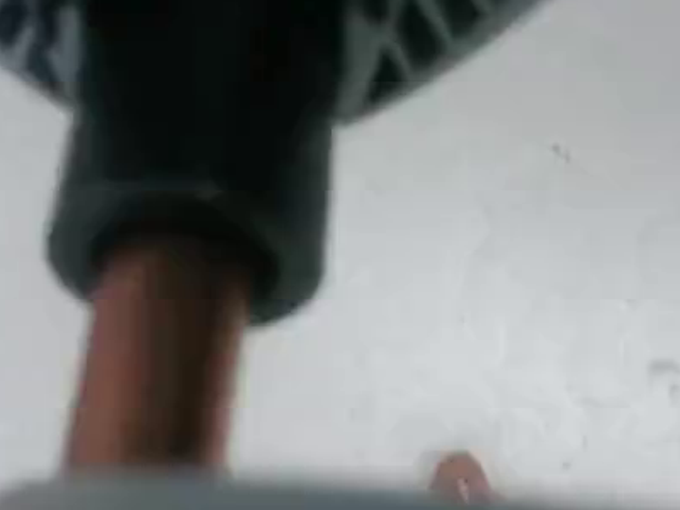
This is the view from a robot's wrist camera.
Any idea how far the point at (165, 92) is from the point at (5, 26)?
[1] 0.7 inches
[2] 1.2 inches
[2] 1.2 inches
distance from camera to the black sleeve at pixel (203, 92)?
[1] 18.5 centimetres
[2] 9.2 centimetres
[2] 9.2 centimetres
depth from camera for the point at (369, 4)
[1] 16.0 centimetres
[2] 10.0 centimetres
[2] 10.0 centimetres
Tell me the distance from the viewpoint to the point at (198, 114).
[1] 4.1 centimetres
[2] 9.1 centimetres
[2] 9.1 centimetres
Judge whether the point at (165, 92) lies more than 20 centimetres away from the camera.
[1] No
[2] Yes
[1] No
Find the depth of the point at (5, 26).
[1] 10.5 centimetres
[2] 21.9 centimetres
[1] 10.5 centimetres
